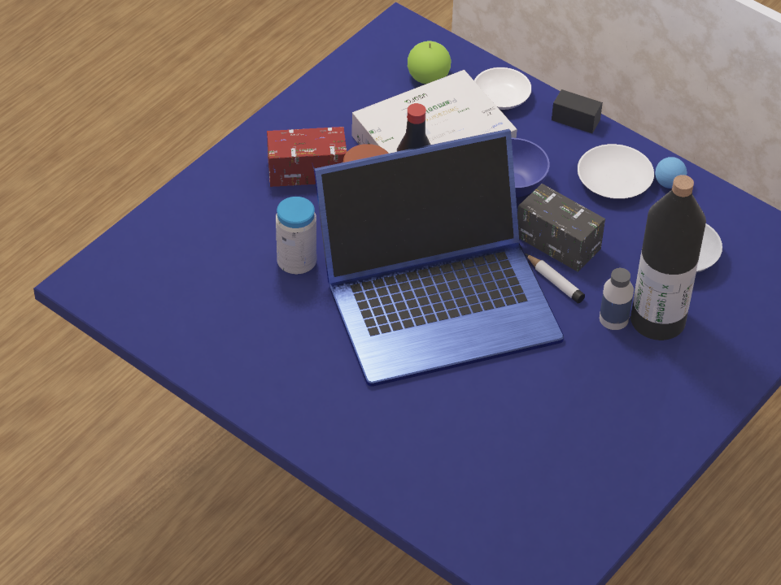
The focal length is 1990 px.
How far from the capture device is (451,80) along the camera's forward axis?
345.3cm

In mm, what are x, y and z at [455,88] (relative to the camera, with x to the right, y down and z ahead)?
(112, -352, 3440)

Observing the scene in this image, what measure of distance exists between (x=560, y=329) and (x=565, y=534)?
382 millimetres

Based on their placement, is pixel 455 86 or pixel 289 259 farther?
pixel 455 86

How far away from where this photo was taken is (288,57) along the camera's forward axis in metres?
4.492

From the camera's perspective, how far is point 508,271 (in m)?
3.219

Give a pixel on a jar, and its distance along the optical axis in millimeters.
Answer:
(296, 235), 3147 millimeters

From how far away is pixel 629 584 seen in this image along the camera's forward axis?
140.73 inches

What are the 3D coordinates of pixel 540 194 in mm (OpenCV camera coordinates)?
(245, -160, 3251)

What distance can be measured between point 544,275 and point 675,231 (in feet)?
1.027

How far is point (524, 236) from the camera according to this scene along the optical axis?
10.735 feet

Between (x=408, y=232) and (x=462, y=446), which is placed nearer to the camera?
(x=462, y=446)

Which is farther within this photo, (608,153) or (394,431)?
(608,153)

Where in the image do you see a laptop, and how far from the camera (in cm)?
[430, 258], 322.9 cm

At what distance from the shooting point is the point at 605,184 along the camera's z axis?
11.050 ft

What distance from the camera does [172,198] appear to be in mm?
3330

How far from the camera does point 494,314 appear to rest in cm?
315.8

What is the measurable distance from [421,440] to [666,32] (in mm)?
987

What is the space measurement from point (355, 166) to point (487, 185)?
228 mm
